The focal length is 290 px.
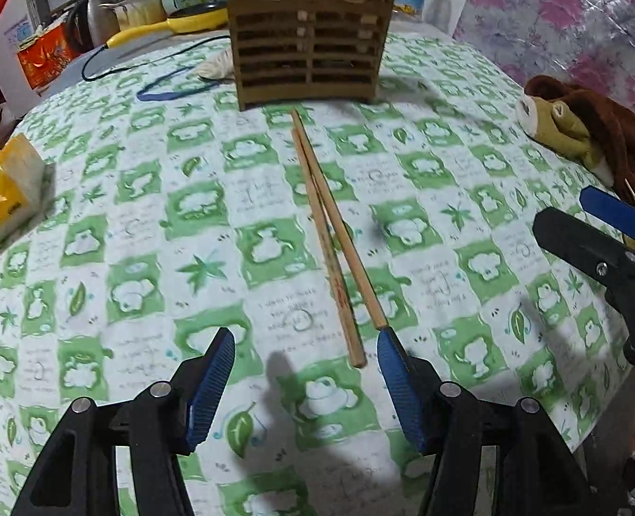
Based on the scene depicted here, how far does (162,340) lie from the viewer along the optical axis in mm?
141

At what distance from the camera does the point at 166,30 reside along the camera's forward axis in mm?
393

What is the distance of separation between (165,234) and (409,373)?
0.546ft

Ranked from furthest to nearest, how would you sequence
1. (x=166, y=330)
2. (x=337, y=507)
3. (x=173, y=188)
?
(x=173, y=188) → (x=166, y=330) → (x=337, y=507)

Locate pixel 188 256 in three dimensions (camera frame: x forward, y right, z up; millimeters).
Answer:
(168, -80, 1)

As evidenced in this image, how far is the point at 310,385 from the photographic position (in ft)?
0.452

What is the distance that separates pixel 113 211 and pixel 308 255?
0.154 metres

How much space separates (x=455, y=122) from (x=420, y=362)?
0.929 feet

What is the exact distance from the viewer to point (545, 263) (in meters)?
0.187

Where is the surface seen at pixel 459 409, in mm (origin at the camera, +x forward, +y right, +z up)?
(67, 41, -43)

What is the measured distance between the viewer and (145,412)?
0.061m

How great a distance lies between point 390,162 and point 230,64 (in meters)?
0.218

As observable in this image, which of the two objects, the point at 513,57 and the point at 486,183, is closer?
the point at 486,183

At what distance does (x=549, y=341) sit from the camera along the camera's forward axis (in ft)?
0.505

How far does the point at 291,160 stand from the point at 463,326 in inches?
6.71

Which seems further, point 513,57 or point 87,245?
point 513,57

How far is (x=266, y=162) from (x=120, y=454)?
0.727ft

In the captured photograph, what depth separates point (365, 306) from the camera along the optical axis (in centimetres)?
16.0

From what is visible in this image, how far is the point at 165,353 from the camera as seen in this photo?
13.7 centimetres

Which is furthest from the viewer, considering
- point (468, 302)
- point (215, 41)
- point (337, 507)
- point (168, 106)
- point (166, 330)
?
point (215, 41)

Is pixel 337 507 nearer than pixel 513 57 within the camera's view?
Yes

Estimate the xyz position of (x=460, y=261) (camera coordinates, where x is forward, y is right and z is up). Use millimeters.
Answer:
(182, 98, -2)

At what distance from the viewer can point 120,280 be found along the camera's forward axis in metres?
0.154
